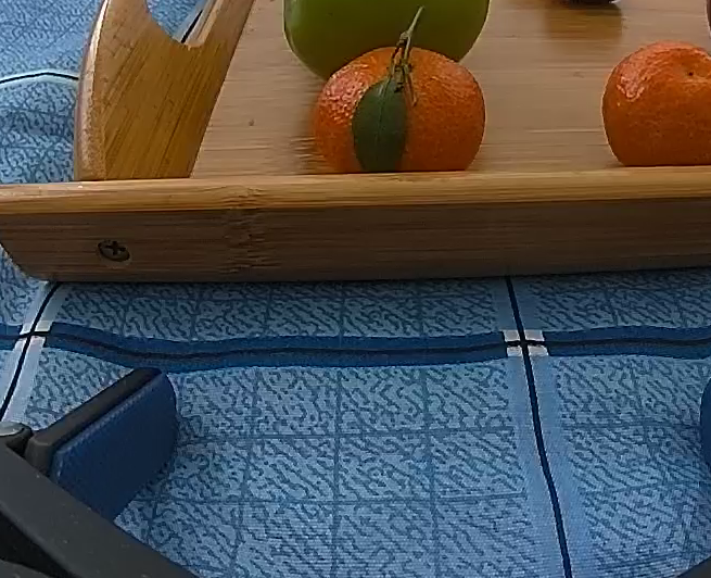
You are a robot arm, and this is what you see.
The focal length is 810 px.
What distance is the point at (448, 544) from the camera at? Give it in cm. 13.1cm
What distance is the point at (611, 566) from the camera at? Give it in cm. 12.4cm
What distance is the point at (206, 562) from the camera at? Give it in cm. 13.2cm
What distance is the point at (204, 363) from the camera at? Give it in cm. 16.6cm
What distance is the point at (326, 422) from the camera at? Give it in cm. 15.3cm
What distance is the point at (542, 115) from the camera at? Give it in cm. 22.3cm
